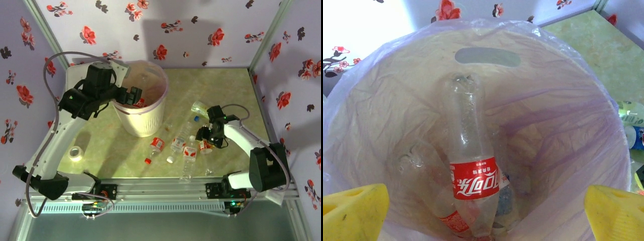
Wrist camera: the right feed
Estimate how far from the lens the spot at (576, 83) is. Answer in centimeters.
That's 21.9 centimeters.
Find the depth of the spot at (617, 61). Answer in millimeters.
About 616 millimeters.
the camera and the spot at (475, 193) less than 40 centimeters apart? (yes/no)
Yes.
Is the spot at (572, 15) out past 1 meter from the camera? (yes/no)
No.
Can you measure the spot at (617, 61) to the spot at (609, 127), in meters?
They're about 0.556 meters apart.
